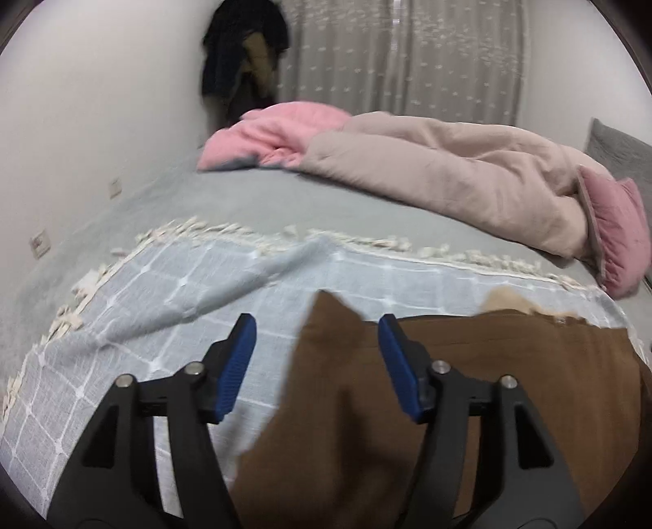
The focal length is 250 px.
Nearer to camera: the point at column 120, row 232, or the point at column 196, row 321? Answer in a sentence.
Answer: From the camera's viewpoint, the closer of the point at column 120, row 232 and the point at column 196, row 321 is the point at column 196, row 321.
Roughly how far is the point at column 221, row 122 from the point at column 266, row 415 in the actual scene in inches? Round it. Answer in a sentence.
Answer: Measured in 3D, the distance from the point at column 221, row 122 to the point at column 266, row 415 is 79 in.
Would you say the point at column 194, row 144 lies more than 32 in from where the camera is?
Answer: Yes
the depth at the point at column 214, row 180 in inches? Round it. Answer in a sentence.
Answer: The camera is separated from the point at column 214, row 180 by 20 in.
